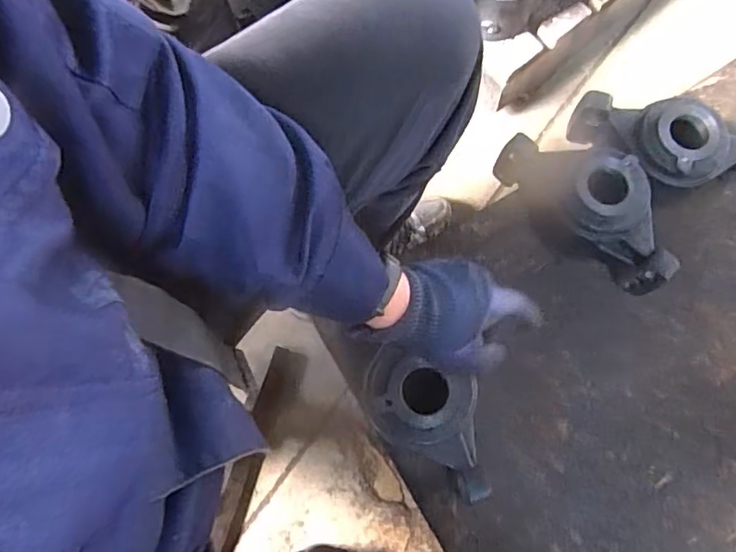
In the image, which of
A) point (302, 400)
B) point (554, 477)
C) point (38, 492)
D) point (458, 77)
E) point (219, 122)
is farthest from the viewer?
point (302, 400)

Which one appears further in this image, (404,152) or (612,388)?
(612,388)

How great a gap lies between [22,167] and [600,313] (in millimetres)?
620

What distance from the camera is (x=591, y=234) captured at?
60.3 centimetres

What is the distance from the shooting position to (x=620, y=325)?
649 mm

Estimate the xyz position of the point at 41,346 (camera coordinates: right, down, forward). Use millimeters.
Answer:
(-94, 20, 163)

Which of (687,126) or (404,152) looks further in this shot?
(687,126)

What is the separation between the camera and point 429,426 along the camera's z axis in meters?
0.522

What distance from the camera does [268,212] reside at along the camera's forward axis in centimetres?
29.8

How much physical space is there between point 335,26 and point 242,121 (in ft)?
0.307

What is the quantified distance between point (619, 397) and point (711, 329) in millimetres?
147

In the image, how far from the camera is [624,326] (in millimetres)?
649

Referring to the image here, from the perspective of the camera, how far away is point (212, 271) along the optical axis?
0.316 m

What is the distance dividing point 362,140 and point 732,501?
1.923ft

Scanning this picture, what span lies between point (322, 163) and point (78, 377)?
188mm

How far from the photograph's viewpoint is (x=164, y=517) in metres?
0.269

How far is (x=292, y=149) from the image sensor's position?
1.029ft

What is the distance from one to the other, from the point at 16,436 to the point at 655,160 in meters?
0.643

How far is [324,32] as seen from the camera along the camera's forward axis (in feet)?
1.090

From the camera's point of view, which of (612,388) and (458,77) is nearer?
(458,77)

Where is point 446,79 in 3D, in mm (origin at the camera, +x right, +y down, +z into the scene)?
(49, -122, 339)

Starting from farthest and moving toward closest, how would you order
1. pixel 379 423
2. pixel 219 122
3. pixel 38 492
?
1. pixel 379 423
2. pixel 219 122
3. pixel 38 492

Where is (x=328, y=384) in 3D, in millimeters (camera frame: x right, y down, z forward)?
(-54, 152, 772)
